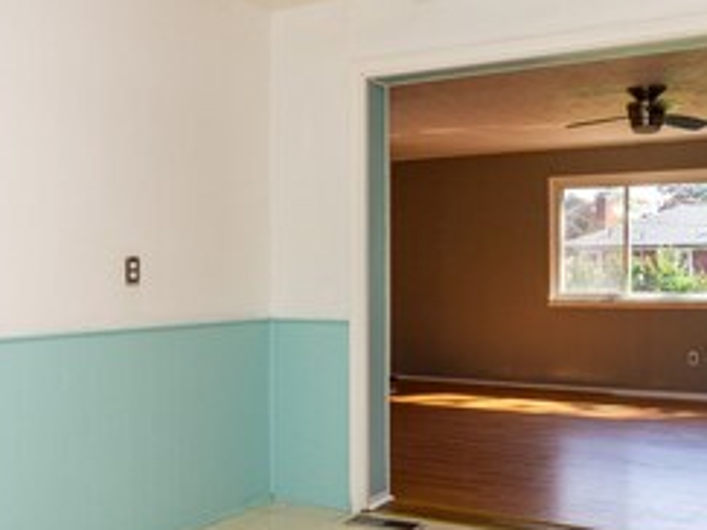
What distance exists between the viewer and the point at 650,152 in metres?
8.37

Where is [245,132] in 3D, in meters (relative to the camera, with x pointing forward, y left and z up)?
(4.28, 0.50, 0.61)

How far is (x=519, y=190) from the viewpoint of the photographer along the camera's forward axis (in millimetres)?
9069

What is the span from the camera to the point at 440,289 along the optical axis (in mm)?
9491

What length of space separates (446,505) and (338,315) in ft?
3.35

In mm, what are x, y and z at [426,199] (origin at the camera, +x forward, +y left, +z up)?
(9553, -750, 675)

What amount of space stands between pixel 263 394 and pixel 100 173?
1415mm

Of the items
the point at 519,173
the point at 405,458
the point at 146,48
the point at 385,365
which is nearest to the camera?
the point at 146,48

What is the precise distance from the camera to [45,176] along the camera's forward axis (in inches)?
126

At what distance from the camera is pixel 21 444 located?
9.97ft

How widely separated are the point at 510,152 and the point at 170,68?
576 cm

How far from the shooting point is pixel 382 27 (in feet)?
13.7

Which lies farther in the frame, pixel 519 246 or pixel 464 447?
pixel 519 246

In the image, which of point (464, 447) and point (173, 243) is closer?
point (173, 243)

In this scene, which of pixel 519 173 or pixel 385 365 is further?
pixel 519 173

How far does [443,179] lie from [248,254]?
5.44 m

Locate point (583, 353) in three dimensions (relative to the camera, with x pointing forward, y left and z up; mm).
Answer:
(8692, -2168, -842)

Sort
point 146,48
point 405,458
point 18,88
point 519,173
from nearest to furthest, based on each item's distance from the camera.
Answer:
point 18,88 < point 146,48 < point 405,458 < point 519,173

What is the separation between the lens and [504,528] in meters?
3.89

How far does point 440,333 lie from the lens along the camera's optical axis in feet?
31.1

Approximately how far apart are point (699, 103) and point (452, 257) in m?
3.21

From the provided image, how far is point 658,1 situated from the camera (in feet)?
11.8

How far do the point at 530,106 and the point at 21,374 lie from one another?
15.5ft
